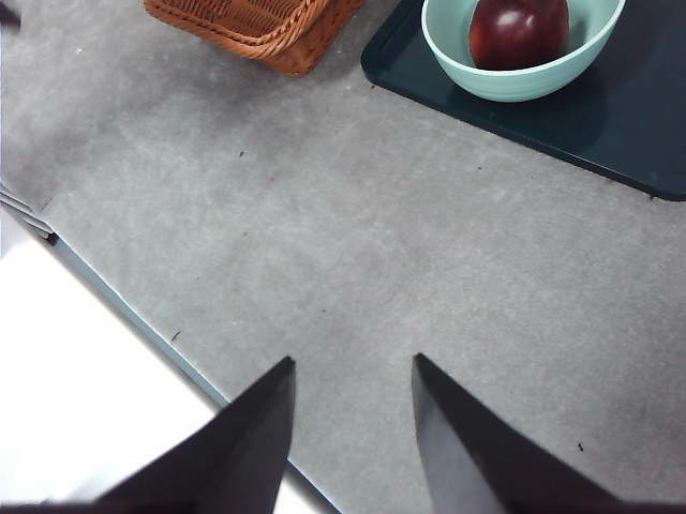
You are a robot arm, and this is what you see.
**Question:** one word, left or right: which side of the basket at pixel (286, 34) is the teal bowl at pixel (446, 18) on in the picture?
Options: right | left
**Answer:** right

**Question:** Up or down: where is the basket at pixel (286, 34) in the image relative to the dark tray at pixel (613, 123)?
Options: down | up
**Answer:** up

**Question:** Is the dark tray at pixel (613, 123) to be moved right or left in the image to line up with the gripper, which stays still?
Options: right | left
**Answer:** left

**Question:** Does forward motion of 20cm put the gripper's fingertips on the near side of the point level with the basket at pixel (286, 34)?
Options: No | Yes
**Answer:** Yes

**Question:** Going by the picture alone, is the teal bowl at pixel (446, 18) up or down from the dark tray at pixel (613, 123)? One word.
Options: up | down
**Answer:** up

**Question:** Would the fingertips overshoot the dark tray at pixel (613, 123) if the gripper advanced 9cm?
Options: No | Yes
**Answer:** No

